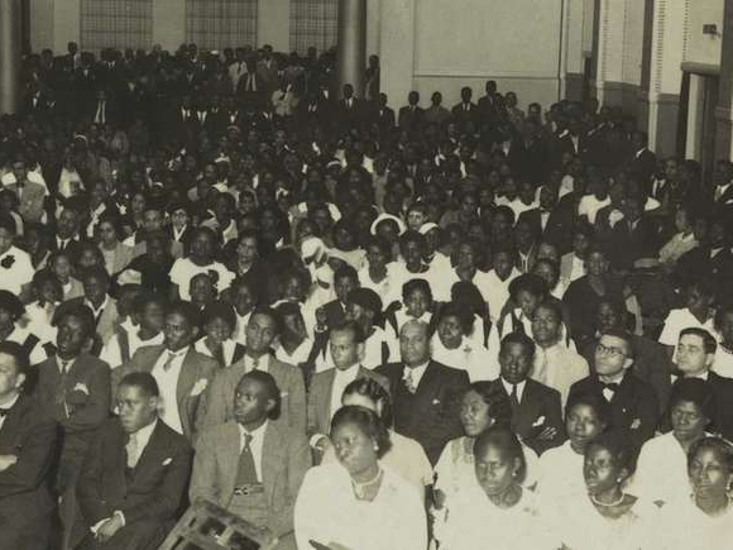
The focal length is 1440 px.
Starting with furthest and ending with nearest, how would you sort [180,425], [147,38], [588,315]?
[147,38] > [588,315] > [180,425]

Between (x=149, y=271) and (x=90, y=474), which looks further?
(x=149, y=271)

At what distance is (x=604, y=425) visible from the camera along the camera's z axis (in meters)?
7.02

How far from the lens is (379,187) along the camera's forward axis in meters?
16.4

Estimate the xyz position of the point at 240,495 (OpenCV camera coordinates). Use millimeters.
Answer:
(-635, 1111, 7257)

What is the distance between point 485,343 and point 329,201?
520cm

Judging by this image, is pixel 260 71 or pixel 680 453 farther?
pixel 260 71

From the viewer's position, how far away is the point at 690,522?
6.34 meters

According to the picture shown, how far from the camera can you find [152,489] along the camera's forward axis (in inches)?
282

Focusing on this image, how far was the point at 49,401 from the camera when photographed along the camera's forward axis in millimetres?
8431

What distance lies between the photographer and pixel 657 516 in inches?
253

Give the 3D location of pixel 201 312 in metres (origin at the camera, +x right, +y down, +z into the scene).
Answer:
(-1.08, 0.25, 9.41)

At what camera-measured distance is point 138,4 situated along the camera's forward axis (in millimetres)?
32668

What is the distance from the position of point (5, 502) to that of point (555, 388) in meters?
3.27

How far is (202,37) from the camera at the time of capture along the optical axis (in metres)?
33.0

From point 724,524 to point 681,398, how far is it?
0.94 metres

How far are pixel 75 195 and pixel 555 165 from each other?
5.98 m

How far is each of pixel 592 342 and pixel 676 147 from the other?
10.5 meters

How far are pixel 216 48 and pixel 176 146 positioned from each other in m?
15.7

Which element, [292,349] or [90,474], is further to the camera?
[292,349]

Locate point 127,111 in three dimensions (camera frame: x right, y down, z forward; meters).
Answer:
(-3.90, -2.65, 23.33)

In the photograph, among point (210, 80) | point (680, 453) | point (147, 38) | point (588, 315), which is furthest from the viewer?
point (147, 38)

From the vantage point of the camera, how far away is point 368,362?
9.36 meters
